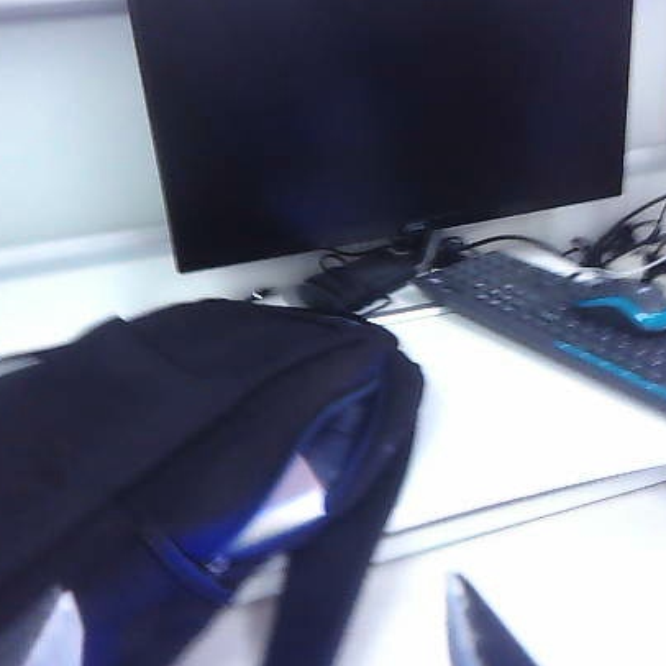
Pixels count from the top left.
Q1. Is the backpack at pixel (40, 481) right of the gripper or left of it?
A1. left

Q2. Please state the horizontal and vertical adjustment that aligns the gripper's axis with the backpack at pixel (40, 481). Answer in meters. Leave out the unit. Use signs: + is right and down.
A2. -0.177, 0.249

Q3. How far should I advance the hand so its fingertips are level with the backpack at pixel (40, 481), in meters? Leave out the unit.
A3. 0.293

